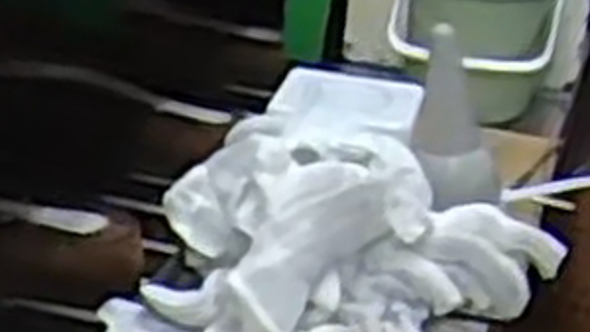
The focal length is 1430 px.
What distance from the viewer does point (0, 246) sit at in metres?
1.08

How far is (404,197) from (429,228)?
0.03 meters

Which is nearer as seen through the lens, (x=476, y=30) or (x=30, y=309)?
(x=30, y=309)

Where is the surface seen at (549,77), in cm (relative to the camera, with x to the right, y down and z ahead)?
(26.2, -9.1, 148.3)

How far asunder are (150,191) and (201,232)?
343mm

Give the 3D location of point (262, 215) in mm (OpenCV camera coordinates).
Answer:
(-22, 33, 955)

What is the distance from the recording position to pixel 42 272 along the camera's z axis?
42.88 inches

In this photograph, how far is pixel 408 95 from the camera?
114.1 cm

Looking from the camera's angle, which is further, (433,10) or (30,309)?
(433,10)

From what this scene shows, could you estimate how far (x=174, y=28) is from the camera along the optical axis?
1.57 meters

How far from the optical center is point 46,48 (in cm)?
156.7

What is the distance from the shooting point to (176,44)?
5.203ft

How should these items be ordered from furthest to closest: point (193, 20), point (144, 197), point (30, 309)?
point (193, 20), point (144, 197), point (30, 309)

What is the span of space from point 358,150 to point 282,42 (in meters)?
0.64

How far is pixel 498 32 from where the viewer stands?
141.0 centimetres

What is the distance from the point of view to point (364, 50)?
5.194 feet

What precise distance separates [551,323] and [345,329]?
747mm

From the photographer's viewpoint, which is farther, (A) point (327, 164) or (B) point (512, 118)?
(B) point (512, 118)

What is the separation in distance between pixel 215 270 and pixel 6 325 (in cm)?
24.5

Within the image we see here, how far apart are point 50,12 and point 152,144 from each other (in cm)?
33.4

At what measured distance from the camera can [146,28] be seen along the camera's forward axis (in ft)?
5.13

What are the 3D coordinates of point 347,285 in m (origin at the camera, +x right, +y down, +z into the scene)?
(0.035, 0.081, 0.968)

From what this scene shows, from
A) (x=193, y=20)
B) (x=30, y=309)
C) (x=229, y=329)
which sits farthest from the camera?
(x=193, y=20)
